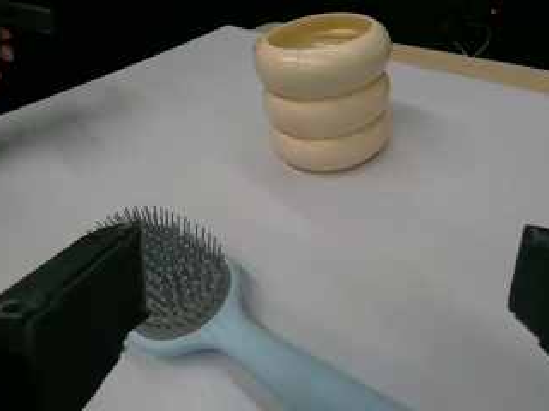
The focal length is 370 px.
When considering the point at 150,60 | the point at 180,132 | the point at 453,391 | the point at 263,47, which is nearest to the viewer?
the point at 453,391

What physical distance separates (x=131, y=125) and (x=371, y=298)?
0.354 meters

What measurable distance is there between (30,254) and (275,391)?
0.234 meters

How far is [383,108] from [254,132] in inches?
5.53

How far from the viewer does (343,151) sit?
28.8cm

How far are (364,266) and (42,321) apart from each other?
19.9cm

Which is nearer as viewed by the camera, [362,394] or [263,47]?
[362,394]

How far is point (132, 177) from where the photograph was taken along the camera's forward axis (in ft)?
1.182

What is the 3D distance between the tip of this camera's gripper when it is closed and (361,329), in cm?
11.4

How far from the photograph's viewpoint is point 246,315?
0.732 ft

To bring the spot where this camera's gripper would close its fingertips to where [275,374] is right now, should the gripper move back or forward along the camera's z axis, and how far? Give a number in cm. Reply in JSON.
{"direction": "forward", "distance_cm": 7.5}

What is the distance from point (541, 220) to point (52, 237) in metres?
0.365

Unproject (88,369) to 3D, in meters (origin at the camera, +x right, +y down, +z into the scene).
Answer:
(-0.033, 0.029, 0.068)

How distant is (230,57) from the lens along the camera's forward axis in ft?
1.821

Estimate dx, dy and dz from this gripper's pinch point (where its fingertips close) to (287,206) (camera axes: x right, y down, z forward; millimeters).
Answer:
(-3, -6, 177)

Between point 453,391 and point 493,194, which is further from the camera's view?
point 493,194

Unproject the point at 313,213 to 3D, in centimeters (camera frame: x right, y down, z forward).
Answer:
(2.9, 0.6, 27.7)

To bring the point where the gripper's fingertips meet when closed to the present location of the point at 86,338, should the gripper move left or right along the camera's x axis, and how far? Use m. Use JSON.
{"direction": "left", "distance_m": 0.047}

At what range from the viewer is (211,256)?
9.01 inches

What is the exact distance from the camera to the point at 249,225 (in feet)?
0.920

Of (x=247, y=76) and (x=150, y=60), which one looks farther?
(x=150, y=60)

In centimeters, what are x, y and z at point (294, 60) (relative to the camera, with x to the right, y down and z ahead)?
(1.4, -9.8, 25.0)

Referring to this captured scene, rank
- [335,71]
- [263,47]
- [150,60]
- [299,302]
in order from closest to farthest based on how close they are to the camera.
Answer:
1. [299,302]
2. [335,71]
3. [263,47]
4. [150,60]

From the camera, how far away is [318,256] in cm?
24.7

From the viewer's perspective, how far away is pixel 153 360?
213mm

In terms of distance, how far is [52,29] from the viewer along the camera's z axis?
40.9 cm

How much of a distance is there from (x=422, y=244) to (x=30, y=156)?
16.78 inches
